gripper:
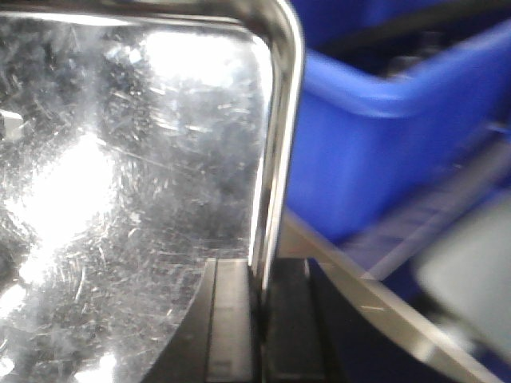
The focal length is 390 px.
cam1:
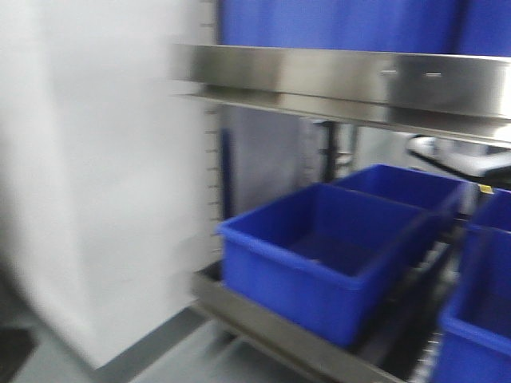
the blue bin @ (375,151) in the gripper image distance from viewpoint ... 11.6 inches
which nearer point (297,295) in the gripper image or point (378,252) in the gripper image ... point (297,295) in the gripper image
